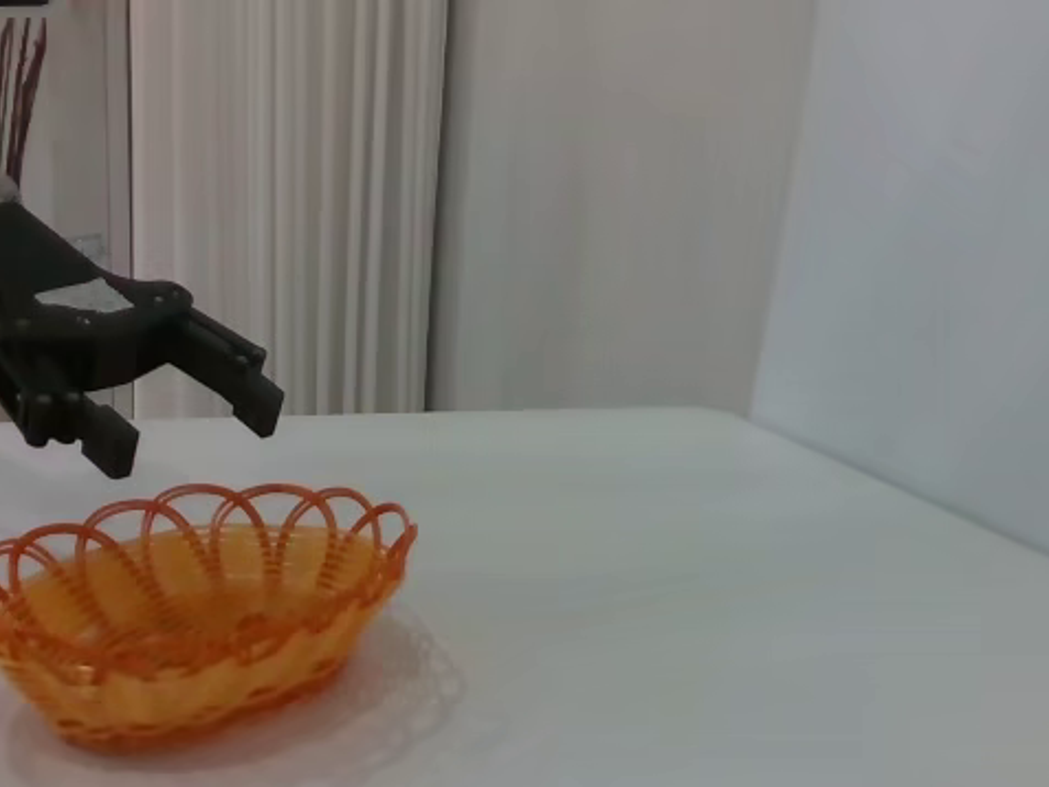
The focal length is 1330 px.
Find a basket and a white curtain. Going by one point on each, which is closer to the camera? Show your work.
Basket: at (188, 605), depth ≈ 50.7 cm
White curtain: at (286, 198), depth ≈ 172.4 cm
Comparison: 50.7 < 172.4
Closer: basket
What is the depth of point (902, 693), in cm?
49.2
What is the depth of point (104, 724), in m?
0.399
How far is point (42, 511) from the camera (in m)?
0.635
